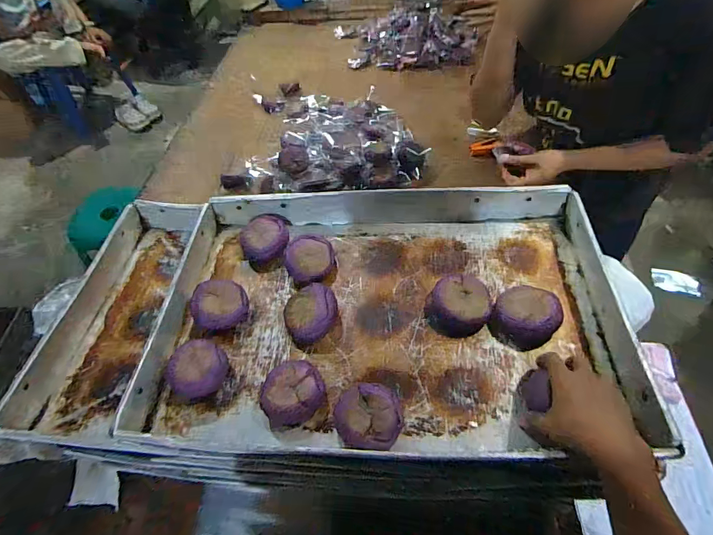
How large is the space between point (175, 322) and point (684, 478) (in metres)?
0.80

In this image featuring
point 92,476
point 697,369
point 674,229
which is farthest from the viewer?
point 674,229

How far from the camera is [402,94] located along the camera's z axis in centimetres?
132.8

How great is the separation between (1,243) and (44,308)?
154.9cm

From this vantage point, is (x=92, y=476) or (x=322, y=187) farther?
(x=322, y=187)

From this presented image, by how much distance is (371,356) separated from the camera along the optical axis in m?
0.55

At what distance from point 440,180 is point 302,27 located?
109.4cm

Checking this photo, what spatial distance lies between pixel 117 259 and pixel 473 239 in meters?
0.59

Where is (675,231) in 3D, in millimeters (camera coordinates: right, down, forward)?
(1603, -181, 1980)

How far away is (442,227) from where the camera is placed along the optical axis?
2.204 feet

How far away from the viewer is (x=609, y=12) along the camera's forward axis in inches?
26.97

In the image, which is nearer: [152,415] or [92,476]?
[152,415]

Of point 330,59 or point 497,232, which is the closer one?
point 497,232

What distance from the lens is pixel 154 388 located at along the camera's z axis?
0.53m

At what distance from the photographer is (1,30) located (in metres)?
2.01

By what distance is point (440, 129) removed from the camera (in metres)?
1.19

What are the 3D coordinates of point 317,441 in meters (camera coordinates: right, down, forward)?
(-0.047, 0.211, 0.478)

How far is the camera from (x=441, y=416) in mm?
484

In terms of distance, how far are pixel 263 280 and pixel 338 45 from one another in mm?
1350

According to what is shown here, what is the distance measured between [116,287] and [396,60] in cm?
130.6

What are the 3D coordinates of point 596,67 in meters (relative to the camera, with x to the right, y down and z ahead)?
(0.453, -0.376, 0.744)

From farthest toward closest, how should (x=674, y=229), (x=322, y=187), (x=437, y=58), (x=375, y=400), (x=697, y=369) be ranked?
(x=674, y=229) → (x=697, y=369) → (x=437, y=58) → (x=322, y=187) → (x=375, y=400)

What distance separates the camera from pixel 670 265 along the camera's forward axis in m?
1.99
